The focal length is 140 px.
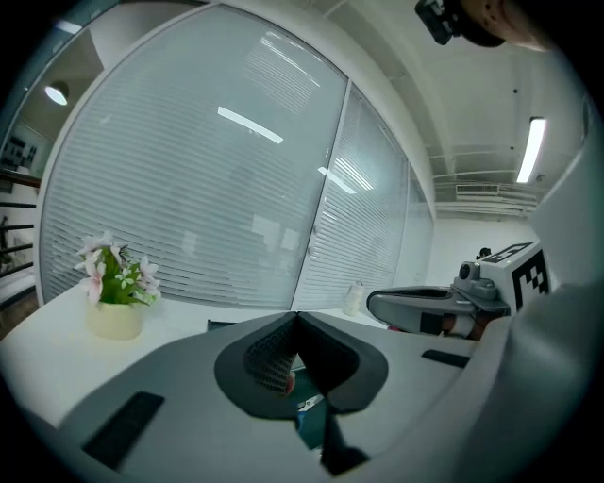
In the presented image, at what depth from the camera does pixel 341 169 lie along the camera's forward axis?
27.51 inches

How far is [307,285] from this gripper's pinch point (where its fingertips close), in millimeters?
557

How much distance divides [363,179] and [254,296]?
2.930 feet

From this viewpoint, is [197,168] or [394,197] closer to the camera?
[197,168]

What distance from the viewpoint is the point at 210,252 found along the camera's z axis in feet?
1.387

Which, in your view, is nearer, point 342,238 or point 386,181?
point 342,238

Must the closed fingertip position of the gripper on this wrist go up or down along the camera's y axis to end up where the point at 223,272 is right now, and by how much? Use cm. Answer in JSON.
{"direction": "down", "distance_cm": 5.1}

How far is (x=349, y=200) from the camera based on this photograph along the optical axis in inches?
29.64

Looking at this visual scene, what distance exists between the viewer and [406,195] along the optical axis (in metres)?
1.277

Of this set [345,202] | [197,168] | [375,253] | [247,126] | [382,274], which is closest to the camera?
[197,168]

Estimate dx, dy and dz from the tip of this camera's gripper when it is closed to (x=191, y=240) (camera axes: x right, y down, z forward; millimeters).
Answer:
(-354, -59, 275)

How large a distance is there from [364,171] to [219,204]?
858 millimetres

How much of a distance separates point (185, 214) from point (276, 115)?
522mm

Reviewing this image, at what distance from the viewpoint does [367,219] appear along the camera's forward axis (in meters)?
0.869

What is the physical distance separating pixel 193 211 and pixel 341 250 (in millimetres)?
680

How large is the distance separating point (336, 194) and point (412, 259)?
5.367ft

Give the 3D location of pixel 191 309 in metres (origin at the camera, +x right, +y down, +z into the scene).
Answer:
(-0.339, 0.211, 0.351)

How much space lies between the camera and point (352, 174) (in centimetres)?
75.4

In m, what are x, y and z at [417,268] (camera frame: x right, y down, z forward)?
(1.784, 0.406, 1.802)

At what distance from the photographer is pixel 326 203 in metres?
0.659

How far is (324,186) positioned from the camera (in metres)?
0.640

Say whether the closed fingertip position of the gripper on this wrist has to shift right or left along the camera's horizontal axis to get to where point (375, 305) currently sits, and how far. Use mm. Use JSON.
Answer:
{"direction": "right", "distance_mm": 70}

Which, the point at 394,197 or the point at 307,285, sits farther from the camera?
the point at 394,197

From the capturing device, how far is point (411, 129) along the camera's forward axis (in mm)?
1442

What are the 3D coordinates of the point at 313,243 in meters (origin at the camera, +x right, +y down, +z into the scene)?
(0.058, 0.009, 0.635)

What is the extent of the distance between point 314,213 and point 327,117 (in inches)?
21.93

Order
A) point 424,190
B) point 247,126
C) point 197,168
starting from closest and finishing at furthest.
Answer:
1. point 197,168
2. point 247,126
3. point 424,190
